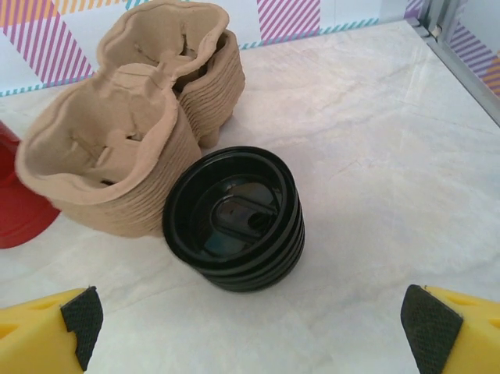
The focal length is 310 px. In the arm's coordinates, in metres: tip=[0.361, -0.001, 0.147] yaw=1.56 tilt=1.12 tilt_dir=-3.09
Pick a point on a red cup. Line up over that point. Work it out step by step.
Red cup: at (17, 206)
Going straight down, the gripper lands at: (279, 367)
Gap right in the image: about -0.216 m
Gap up in the image: about 0.123 m
Image right, in the arm's axes = (cos(yaw), sin(yaw)) = (cos(1.56), sin(1.56)) = (0.011, 1.000)
Image up, in the arm's axes = (-sin(yaw), cos(yaw)) = (-1.000, 0.011)
Move = gap right * image right + gap up * image up = -0.216 * (0.011, 1.000) + 0.123 * (-1.000, 0.011) = (-0.125, -0.215) m
Target = tip + move = (0.361, -0.001) + (-0.125, -0.215) = (0.236, -0.216) m
Length of the move = sqrt((-0.125)^2 + (-0.215)^2) = 0.249 m
Lined up already (within 0.02 m)? 0.249 >= 0.02, so no
